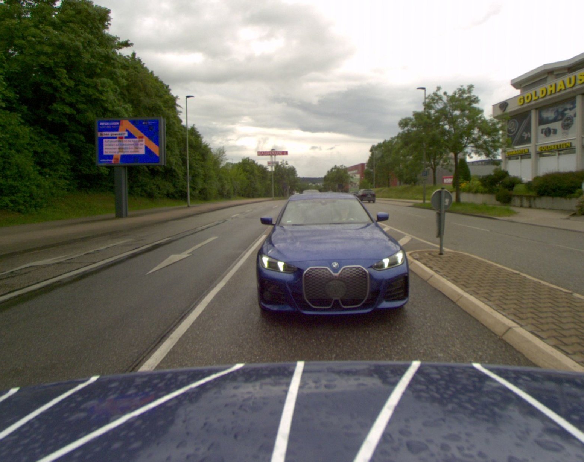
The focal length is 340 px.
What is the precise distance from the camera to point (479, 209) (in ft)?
66.3

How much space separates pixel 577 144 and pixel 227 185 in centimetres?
4663

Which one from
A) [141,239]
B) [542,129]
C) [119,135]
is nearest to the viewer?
[141,239]

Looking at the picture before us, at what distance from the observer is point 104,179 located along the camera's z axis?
89.8 feet

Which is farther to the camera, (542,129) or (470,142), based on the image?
(542,129)

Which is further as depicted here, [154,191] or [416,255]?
[154,191]

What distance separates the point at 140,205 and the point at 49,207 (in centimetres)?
987

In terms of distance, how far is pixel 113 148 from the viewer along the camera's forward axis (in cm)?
1960

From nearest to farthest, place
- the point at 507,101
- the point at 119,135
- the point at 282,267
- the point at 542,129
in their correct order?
the point at 282,267
the point at 119,135
the point at 542,129
the point at 507,101

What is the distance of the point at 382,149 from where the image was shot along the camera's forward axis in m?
71.5

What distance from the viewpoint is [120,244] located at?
11823mm

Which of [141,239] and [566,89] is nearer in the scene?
[141,239]

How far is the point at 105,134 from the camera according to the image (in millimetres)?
19455

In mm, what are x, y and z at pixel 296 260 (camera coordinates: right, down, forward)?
(59, 322, 3976)

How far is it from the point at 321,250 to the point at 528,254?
687 cm

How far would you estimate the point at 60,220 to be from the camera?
18.7 meters

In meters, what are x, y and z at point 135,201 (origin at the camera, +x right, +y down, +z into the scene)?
(-14.12, -2.80, 31.35)

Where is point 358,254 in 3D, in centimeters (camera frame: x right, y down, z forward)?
(79, 26, 408)

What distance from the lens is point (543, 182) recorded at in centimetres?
2339

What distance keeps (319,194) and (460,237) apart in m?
15.6

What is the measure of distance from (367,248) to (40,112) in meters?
24.4

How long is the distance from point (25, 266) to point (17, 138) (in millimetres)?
13012

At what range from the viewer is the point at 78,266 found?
28.1ft
